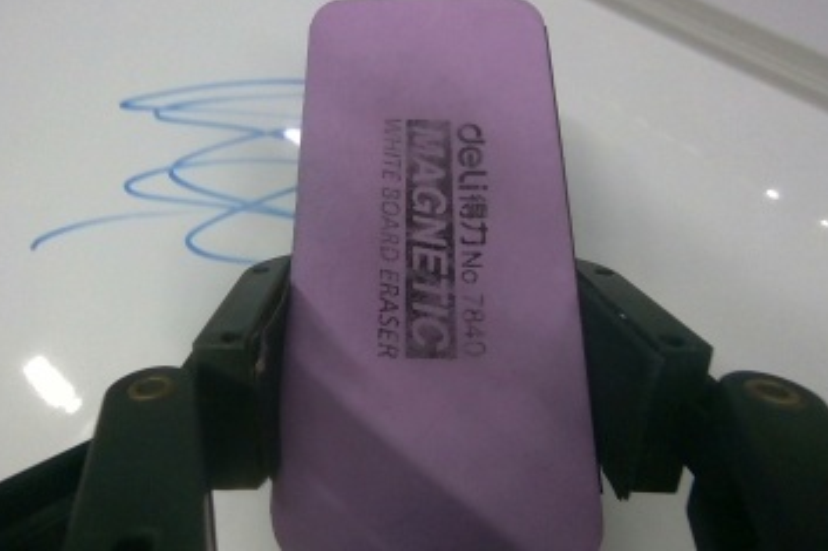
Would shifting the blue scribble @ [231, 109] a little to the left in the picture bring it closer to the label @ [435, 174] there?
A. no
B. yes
A
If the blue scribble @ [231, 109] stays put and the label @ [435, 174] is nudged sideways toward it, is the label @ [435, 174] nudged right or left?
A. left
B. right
A
